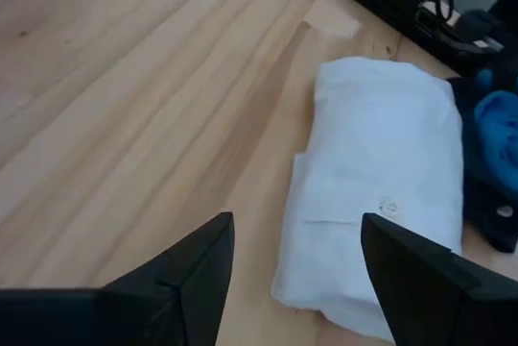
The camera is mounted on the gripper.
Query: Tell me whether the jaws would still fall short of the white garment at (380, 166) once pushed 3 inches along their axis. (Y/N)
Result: Y
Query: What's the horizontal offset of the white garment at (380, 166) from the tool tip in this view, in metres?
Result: 0.066 metres right or so.
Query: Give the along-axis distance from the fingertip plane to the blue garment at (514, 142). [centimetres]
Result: 21.4 centimetres more.
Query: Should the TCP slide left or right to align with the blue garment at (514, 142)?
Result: The blue garment at (514, 142)? right.
